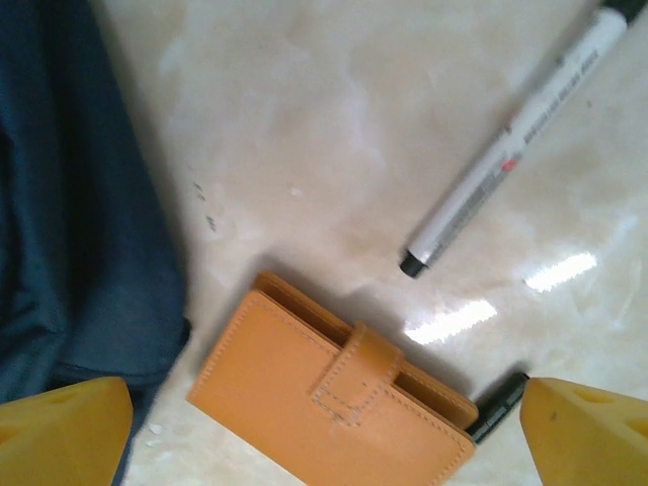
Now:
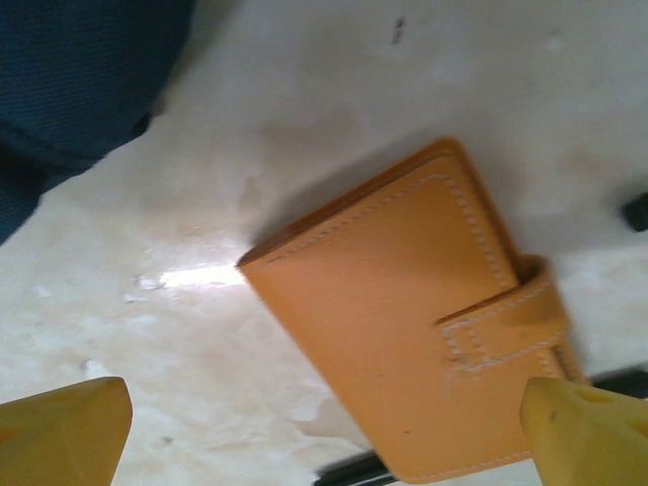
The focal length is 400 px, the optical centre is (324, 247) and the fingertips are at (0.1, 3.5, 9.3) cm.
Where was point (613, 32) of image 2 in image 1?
[322, 171]
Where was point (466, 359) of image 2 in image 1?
[341, 416]
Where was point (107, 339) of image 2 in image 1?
[151, 480]
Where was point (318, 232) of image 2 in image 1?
[211, 362]
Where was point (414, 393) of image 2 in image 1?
[328, 453]
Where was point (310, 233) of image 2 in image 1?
[208, 364]
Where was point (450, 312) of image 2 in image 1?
[310, 384]
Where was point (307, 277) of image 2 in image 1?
[222, 393]
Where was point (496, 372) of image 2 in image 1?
[367, 418]
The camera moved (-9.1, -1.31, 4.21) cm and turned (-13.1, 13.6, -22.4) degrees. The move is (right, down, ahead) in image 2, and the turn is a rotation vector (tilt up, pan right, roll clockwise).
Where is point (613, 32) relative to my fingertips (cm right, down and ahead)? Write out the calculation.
Match in image 1: (322, 171)
Lens distortion: small
Corrected for the turn = (322, 171) rotated by (13.1, -13.6, 22.4) degrees = (275, 56)
Disparity in x = 275 − 613 = -338 px
Pixels from centre = 275 − 324 = -49 px
Depth = (focal length × move right − pixels from centre × move ahead) ÷ disparity = (400 × (-9.1) − (-49) × 4.21) ÷ (-338) = (-3640 − (-206.29)) ÷ (-338) = -3433.71 ÷ (-338) = 10.2 cm
Right of the camera = (x − centre x) × depth ÷ focal length = (613 − 324) × 10.2 ÷ 400 = 7.4 cm
Down from the camera = (y − centre y) × depth ÷ focal length = (32 − 247) × 10.2 ÷ 400 = -5.5 cm
From the fingertips = (right, down, depth) − fingertips = (7.4, -5.5, 10.2) − (0.1, 3.5, 9.3) = (7.3, -9.0, 0.9) cm
Would closing now pinch that exact spot? no
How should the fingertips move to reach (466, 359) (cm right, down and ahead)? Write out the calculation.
Match in image 1: (341, 416)
Lens distortion: small
Corrected for the turn = (341, 416) rotated by (13.1, -13.6, 22.4) degrees = (202, 298)
Disparity in x = 202 − 466 = -264 px
Pixels from centre = 202 − 324 = -122 px
Depth = (focal length × move right − pixels from centre × move ahead) ÷ disparity = (400 × (-9.1) − (-122) × 4.21) ÷ (-264) = (-3640 − (-513.62)) ÷ (-264) = -3126.38 ÷ (-264) = 11.8 cm
Right of the camera = (x − centre x) × depth ÷ focal length = (466 − 324) × 11.8 ÷ 400 = 4.2 cm
Down from the camera = (y − centre y) × depth ÷ focal length = (359 − 247) × 11.8 ÷ 400 = 3.3 cm
From the fingertips = (right, down, depth) − fingertips = (4.2, 3.3, 11.8) − (0.1, 3.5, 9.3) = (4.1, -0.2, 2.5) cm
Would closing now pinch that exact spot? no
